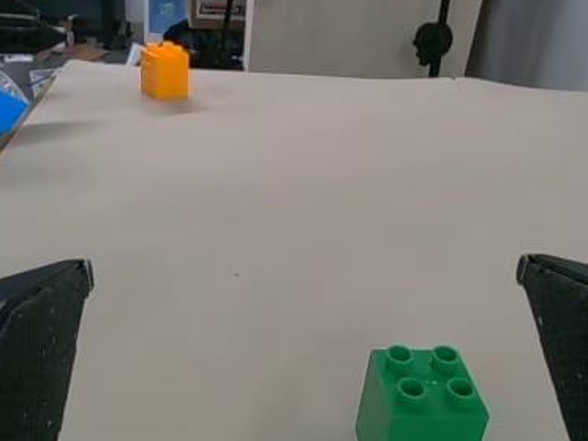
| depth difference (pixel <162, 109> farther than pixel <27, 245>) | 216 mm |
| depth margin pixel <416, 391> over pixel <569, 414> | 116 mm |
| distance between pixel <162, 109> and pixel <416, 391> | 415 mm |
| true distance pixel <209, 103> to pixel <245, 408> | 387 mm |
